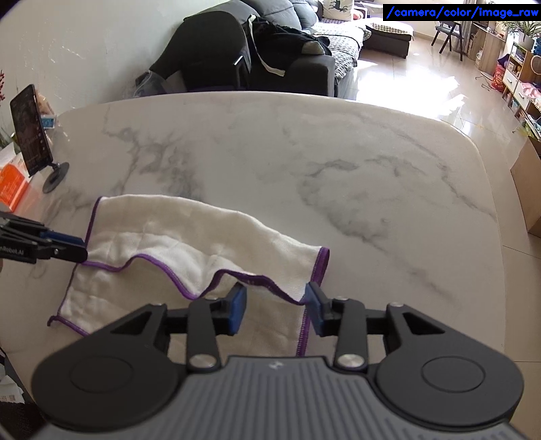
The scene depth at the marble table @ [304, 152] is 29.7 cm.
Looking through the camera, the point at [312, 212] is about 24.8 cm away.
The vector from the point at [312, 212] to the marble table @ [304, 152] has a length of 9.0 cm.
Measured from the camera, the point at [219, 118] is 36.1 cm away.
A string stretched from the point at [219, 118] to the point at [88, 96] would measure 82.7 cm.
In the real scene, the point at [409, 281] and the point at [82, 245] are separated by 33.4 cm, point to point.
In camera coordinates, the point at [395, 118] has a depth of 32.5 cm.
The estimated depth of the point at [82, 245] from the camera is 21.7 cm.
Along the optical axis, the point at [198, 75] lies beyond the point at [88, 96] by 31.6 cm.
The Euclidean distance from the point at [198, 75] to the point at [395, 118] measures 104.7 cm.
